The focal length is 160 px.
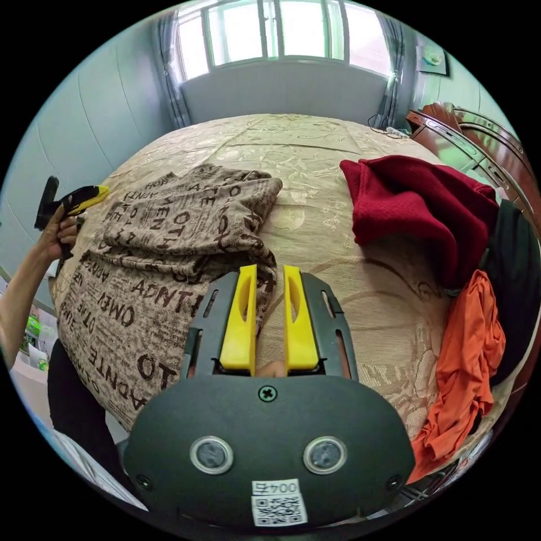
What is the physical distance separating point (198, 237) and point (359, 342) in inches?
13.49

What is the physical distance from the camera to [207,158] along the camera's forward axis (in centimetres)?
53.1

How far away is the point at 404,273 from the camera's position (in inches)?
10.17

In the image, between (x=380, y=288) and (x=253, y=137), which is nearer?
(x=380, y=288)

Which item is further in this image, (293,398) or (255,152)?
(255,152)

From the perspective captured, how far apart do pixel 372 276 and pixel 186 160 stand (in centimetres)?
85.7

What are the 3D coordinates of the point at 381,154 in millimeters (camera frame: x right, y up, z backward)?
(557, 605, -526)

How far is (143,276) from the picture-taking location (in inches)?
11.03

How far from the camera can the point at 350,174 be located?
13.84 inches

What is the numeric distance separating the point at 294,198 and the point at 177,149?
36.43 inches

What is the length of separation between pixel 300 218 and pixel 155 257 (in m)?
0.34

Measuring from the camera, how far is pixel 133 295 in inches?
10.14

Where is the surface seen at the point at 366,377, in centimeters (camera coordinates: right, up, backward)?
(14.9, -16.0, -18.7)

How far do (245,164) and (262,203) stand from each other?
30.3 centimetres

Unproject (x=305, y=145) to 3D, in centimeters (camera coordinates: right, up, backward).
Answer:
(14.7, 55.0, -52.7)

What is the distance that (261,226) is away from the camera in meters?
0.33

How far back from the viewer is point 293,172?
426mm

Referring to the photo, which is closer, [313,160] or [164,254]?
[164,254]

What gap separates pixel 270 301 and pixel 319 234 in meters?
0.17

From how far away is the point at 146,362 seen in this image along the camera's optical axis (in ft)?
0.64

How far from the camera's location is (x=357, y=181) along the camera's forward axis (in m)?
0.34

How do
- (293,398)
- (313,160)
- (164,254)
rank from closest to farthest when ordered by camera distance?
(293,398) < (164,254) < (313,160)

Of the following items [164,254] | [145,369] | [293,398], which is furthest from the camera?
[164,254]
